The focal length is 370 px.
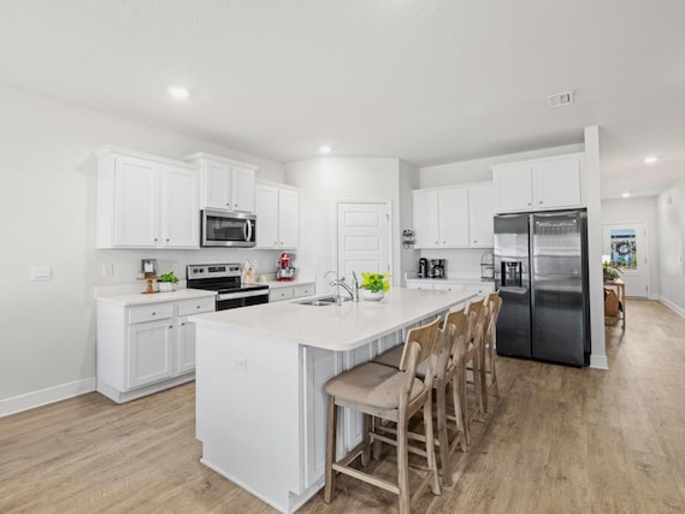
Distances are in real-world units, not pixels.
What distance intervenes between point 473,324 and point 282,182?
3936 millimetres

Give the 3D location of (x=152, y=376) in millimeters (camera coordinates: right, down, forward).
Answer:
(-1702, 1065, 3308)

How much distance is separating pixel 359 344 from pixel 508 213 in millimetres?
3798

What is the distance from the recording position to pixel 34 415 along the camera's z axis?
296 centimetres

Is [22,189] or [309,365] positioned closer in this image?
[309,365]

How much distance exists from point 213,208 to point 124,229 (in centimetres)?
96

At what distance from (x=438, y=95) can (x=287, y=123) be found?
1.58 meters

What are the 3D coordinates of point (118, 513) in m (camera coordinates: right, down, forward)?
(-1.10, 1.26, 1.82)

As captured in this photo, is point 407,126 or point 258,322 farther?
point 407,126

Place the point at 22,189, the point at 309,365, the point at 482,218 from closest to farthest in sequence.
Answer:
the point at 309,365 < the point at 22,189 < the point at 482,218

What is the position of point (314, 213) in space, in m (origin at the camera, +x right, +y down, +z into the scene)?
(-0.40, -0.63, 5.41)

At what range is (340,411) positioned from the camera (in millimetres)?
2151

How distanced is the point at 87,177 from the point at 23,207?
0.58 m

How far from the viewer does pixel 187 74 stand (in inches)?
113

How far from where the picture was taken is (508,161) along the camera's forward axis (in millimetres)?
5171

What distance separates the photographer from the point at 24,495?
1966mm

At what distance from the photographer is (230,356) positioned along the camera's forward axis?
2.09 m

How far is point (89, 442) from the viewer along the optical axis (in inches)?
99.4

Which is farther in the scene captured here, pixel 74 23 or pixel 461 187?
pixel 461 187

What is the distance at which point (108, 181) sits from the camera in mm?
3376

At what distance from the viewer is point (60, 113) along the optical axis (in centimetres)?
330

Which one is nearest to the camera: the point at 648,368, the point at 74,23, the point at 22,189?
the point at 74,23

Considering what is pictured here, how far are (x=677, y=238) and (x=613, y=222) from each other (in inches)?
79.1
